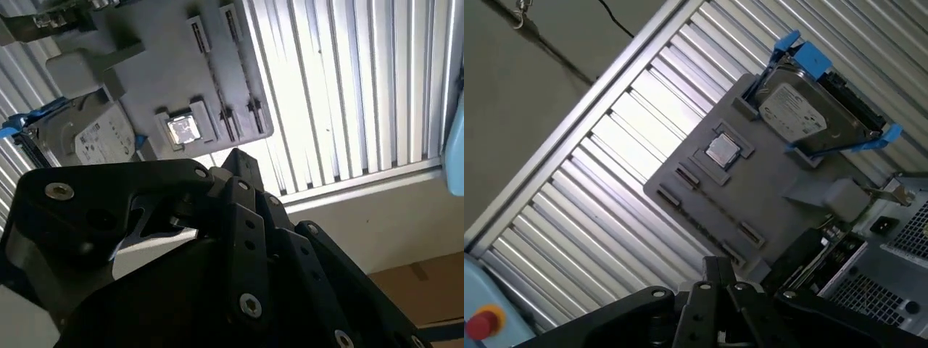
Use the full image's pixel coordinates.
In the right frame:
Input: What's the small square chip at x=722, y=150's width, in metres?
Output: around 0.035m
Input: How much distance separates the camera from the holder at x=767, y=210, in metres?
Output: around 0.369m
Input: I want to know how far the small square chip at x=722, y=150 is from the holder at x=767, y=210. Give it in metres.
Output: around 0.098m
